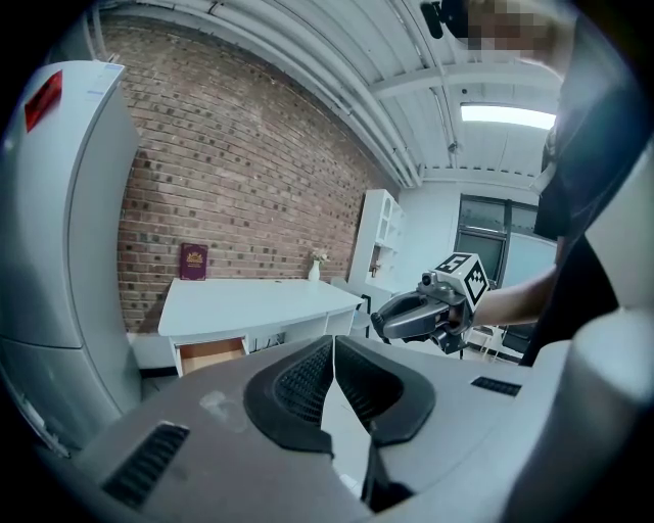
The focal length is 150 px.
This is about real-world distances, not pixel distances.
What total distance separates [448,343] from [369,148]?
238.5cm

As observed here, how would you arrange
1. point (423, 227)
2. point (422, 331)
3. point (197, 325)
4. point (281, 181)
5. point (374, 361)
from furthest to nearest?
1. point (423, 227)
2. point (281, 181)
3. point (197, 325)
4. point (422, 331)
5. point (374, 361)

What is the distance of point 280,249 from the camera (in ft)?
4.11

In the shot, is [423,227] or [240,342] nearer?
[240,342]

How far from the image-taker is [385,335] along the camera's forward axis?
0.20 meters

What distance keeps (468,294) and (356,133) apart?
7.088ft

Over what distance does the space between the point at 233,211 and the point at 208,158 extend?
0.38 m

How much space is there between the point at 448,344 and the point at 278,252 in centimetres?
123.8

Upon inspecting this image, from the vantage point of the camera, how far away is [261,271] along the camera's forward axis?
116.2 cm

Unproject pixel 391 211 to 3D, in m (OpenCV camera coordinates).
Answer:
(0.811, -0.662, 1.929)

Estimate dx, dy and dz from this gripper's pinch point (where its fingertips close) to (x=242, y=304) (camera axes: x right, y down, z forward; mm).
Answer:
(-450, 164, 591)

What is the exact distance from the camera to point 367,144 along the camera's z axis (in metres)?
1.76

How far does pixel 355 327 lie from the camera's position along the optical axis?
1362 mm

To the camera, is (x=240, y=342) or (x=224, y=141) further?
(x=224, y=141)

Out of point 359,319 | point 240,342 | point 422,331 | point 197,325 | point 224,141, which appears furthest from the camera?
point 359,319

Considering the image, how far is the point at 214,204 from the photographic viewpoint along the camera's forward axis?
2.669 feet

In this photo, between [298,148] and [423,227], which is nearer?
[298,148]

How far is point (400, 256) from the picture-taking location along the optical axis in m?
2.66

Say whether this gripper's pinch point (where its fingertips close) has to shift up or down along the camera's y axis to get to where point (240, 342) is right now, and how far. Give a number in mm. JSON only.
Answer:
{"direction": "down", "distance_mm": 327}

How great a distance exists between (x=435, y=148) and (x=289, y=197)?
7.858 ft

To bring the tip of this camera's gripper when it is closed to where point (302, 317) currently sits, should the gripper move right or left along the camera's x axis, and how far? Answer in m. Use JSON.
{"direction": "left", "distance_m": 0.152}

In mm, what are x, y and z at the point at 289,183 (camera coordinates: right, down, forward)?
(-337, -644, 1169)

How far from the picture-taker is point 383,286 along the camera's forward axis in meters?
1.80

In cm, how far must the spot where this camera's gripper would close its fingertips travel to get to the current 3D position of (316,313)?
78.1

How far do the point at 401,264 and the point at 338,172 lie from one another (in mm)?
1902

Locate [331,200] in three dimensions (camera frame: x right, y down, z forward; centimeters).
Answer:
(0.8, -63.8, 155.3)

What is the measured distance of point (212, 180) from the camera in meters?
0.76
